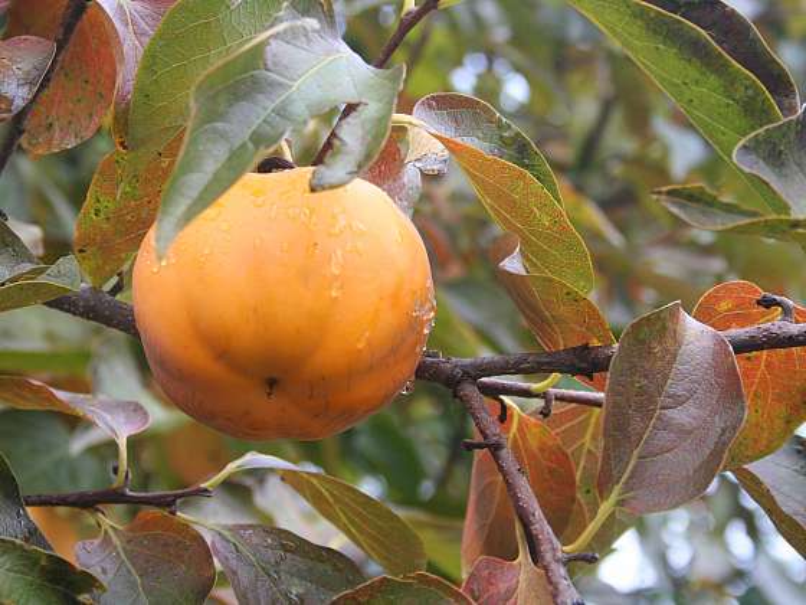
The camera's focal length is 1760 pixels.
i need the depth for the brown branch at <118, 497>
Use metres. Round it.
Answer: Around 0.47 metres.
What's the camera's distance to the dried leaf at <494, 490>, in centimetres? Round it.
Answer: Around 50 centimetres.
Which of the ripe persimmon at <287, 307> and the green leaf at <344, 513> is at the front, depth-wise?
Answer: The ripe persimmon.
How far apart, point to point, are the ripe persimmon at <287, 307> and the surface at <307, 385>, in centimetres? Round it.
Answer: Around 2 centimetres.
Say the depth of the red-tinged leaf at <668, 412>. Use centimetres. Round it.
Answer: Around 44 centimetres.
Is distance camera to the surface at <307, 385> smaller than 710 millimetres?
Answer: Yes.
